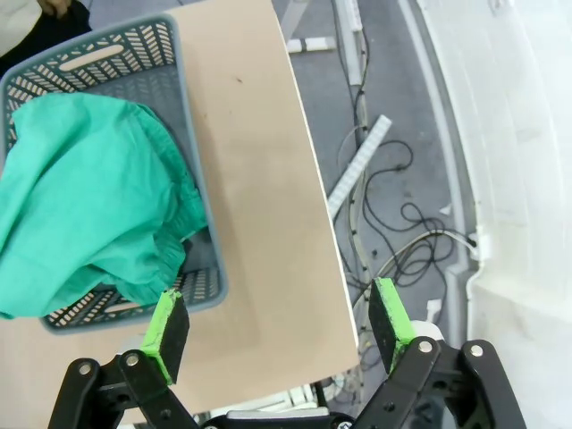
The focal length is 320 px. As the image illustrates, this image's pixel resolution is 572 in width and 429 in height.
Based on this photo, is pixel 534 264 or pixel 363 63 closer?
pixel 534 264

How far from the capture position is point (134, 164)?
291 millimetres

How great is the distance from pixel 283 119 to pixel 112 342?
15.87 inches

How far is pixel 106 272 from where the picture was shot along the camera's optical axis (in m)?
0.27

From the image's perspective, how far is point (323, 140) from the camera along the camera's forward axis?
4.504 feet

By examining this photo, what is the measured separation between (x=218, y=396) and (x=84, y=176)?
37.1 cm

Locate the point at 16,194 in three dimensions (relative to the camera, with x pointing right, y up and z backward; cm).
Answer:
(-23.2, 2.2, -21.1)

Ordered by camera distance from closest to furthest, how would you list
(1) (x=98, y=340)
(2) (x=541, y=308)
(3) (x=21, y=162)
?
(3) (x=21, y=162)
(1) (x=98, y=340)
(2) (x=541, y=308)

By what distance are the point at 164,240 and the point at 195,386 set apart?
0.826ft

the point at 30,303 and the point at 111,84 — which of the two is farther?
the point at 111,84

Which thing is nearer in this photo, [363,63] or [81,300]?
[81,300]

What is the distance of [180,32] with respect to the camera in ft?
1.26

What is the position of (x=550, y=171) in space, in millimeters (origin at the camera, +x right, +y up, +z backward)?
(968, 181, -904)

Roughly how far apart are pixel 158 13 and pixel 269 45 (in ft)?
0.59

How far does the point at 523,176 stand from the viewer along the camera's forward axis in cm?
106.1

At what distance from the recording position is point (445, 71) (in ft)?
4.42

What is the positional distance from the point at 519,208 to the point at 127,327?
1.41 meters

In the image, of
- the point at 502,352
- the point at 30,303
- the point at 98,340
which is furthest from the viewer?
the point at 502,352

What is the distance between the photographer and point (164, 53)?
1.136 ft

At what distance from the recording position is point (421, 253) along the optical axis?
4.857 feet

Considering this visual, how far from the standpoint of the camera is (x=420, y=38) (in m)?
1.38

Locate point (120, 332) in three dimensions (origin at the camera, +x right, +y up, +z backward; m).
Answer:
(-0.240, -0.161, -0.410)

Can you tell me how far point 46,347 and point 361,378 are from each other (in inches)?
58.21
